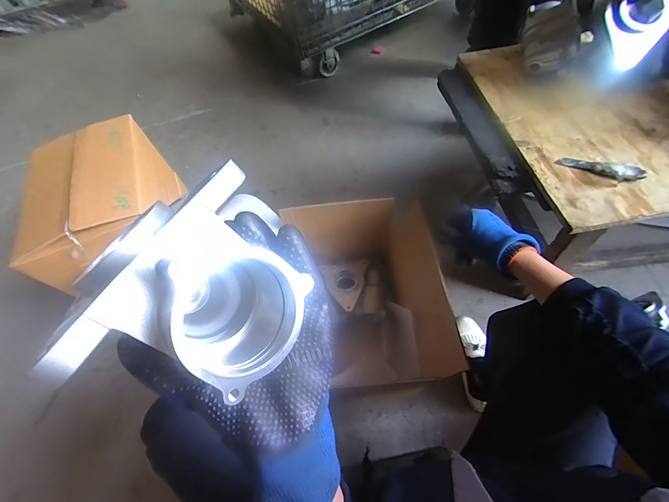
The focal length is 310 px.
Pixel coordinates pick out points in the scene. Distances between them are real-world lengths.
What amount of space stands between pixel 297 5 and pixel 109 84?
1146 mm

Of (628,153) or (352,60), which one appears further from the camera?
(352,60)

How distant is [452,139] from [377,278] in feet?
2.027

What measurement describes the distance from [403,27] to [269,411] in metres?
2.065

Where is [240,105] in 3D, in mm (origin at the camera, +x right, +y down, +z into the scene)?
(-452, -699, 1500)

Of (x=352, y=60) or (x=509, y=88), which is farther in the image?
(x=352, y=60)

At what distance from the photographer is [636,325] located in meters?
0.337

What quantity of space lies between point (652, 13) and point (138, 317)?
36.52 inches

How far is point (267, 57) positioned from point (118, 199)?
1323mm

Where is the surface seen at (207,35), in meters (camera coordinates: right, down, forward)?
(-0.721, -1.217, 1.767)

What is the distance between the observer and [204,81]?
165.0 cm

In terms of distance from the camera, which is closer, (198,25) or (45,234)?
(45,234)

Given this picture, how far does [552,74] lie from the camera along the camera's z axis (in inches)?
23.56

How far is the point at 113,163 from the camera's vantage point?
27.60 inches

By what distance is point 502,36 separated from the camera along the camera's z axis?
110.5 centimetres

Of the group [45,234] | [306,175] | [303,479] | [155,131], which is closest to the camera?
[303,479]

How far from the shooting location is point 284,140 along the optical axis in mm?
1320

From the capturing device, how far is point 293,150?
1.281 m

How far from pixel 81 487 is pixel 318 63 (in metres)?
1.661

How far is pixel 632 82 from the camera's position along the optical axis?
23.47 inches

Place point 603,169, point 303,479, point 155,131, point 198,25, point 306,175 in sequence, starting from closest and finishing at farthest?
1. point 303,479
2. point 603,169
3. point 306,175
4. point 155,131
5. point 198,25

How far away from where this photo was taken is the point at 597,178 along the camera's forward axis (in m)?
0.484

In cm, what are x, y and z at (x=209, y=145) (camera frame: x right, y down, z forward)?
(-56.0, -47.1, 140.1)
